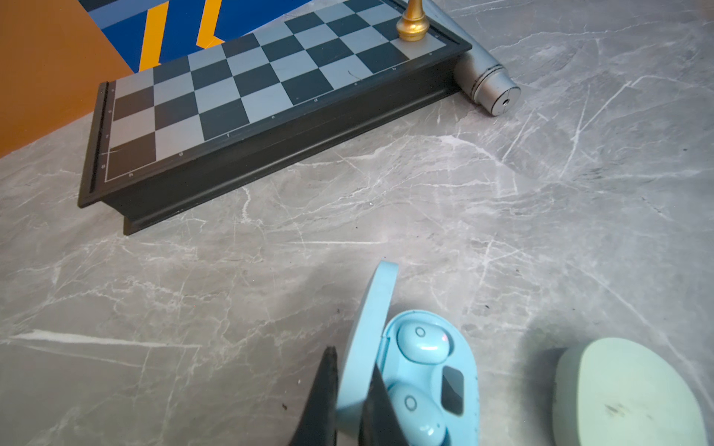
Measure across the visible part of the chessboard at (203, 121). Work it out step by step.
Actual size ≈ 27.6 cm
Edge pixels: (83, 173), (398, 37)
Size in the image = √((398 - 83)² + (173 - 37)²) = 343 px
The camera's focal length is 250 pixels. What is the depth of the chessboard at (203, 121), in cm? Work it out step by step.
Distance from the camera = focal length × actual size / size in the image = 250 × 27.6 / 343 = 20.1 cm
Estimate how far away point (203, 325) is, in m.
0.16
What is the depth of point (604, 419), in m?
0.10
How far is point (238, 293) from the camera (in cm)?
16.4
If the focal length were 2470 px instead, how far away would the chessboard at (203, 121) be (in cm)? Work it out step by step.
Distance from the camera = focal length × actual size / size in the image = 2470 × 27.6 / 343 = 198.8 cm
